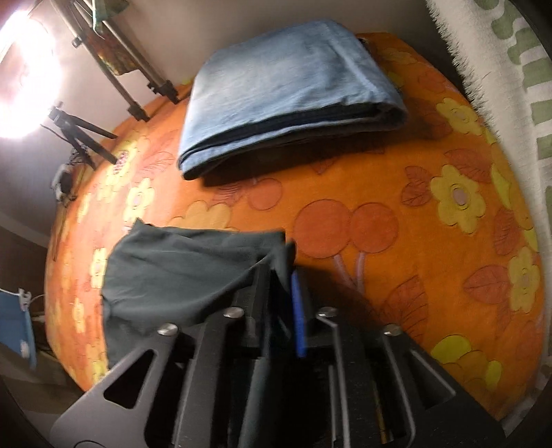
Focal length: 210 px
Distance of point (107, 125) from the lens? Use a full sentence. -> The z-distance from the camera to point (107, 125) is 15.7 inches.
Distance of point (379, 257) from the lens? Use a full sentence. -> The z-distance from the camera to point (379, 257) is 5.7 inches.
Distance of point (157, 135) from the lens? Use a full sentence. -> The z-distance from the camera to point (157, 135) is 11.7 inches.
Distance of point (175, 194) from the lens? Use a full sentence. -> The z-distance from the camera to point (175, 194) is 9.0 inches.
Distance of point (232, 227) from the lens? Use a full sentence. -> The z-distance from the camera to point (232, 227) is 7.5 inches.
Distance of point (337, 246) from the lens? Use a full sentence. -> The z-distance from the camera to point (337, 246) is 6.2 inches.
